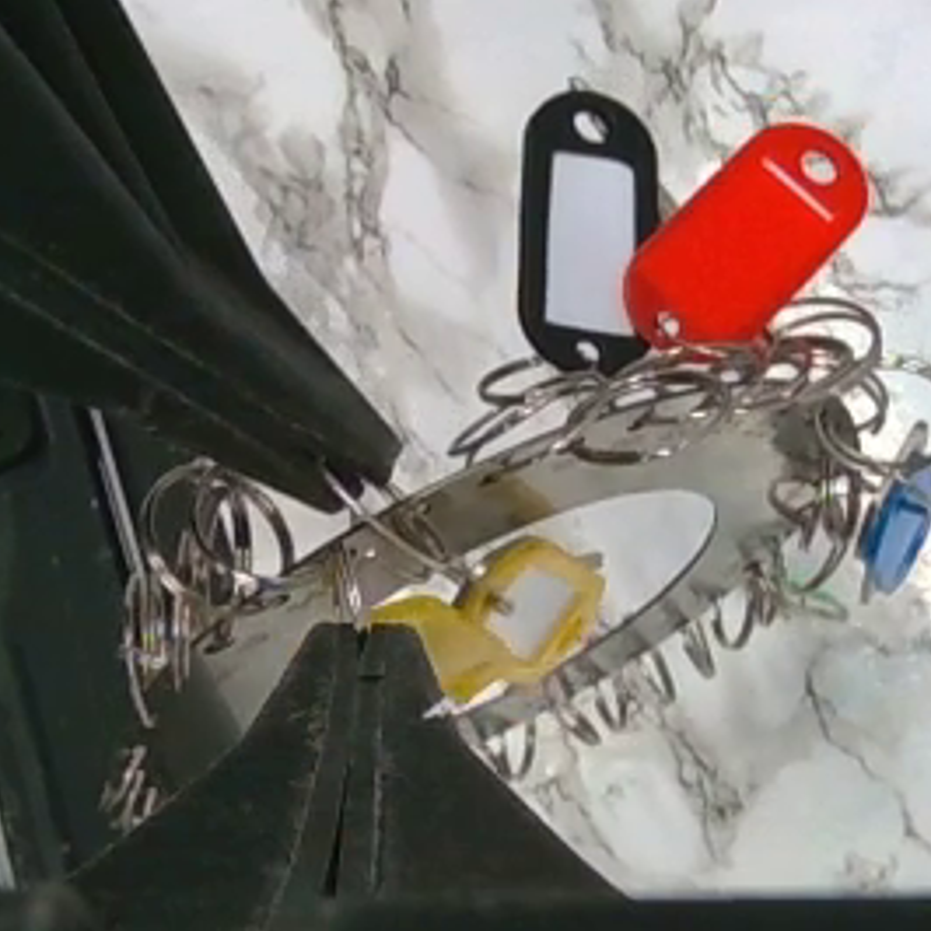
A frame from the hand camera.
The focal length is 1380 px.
If you nudge a selection box from the red tag seen at x=782, y=204 to the yellow-tagged key seen at x=526, y=614 on this image using arrow keys, do you press left or right?

left

Would the test x > width / 2 evaluate to true for the red tag seen at x=782, y=204?

yes

